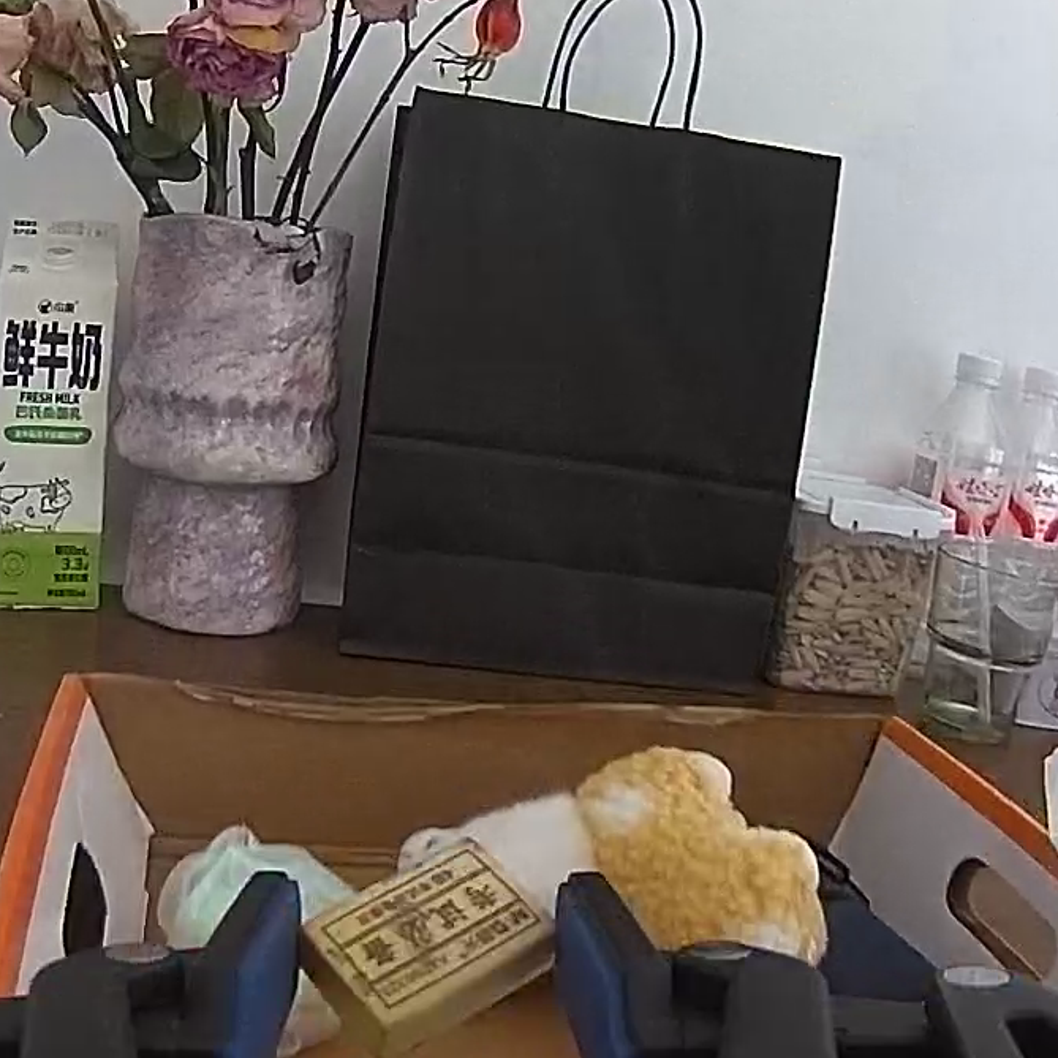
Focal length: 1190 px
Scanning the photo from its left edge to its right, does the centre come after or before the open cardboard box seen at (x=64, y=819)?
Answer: After
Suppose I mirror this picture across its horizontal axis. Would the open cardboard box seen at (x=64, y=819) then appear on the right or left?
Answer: Left
